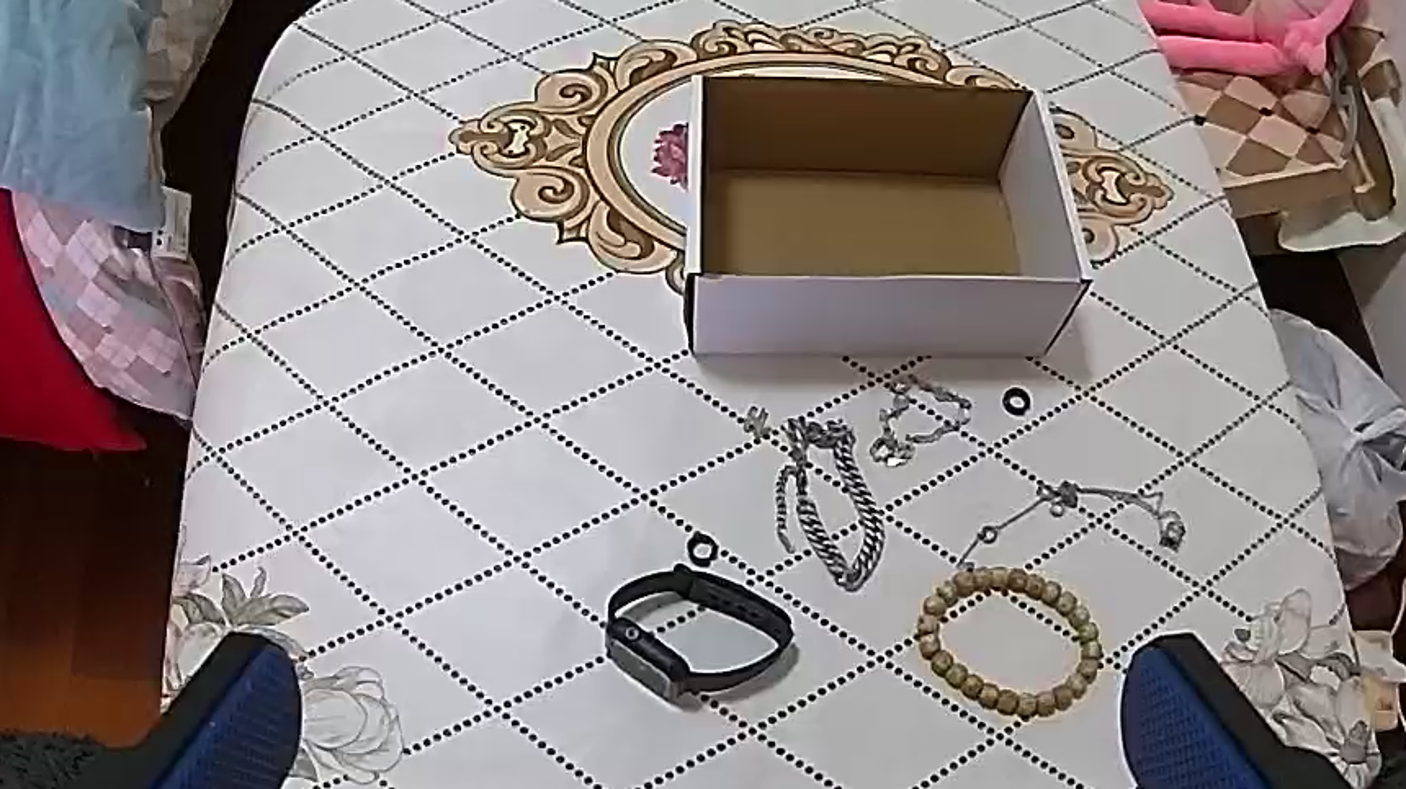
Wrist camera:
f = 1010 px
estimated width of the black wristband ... 3.0 inches
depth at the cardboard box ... 20.7 inches
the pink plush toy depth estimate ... 33.5 inches
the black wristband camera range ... 15.3 inches
